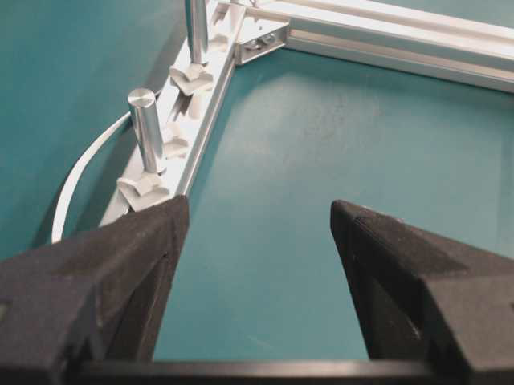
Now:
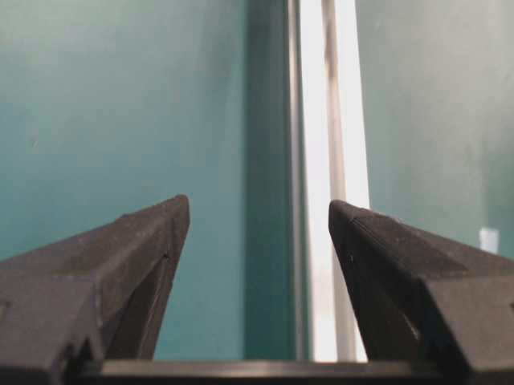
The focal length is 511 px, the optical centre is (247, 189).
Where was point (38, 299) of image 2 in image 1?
on the gripper
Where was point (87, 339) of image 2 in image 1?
on the gripper
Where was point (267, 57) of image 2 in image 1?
out of view
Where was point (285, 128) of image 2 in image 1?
out of view
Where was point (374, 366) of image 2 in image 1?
on the gripper
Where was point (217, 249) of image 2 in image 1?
out of view
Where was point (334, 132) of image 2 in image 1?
out of view
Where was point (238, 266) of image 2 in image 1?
out of view
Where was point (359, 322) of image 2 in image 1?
on the gripper
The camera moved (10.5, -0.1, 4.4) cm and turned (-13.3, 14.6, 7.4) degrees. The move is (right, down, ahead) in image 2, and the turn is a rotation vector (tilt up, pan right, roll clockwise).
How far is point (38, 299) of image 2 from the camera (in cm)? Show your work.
Same point in image 1: it moves with the camera, so can't triangulate
Estimated depth: about 8.9 cm
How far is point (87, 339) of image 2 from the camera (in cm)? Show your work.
Same point in image 1: it moves with the camera, so can't triangulate
Estimated depth: about 8.8 cm
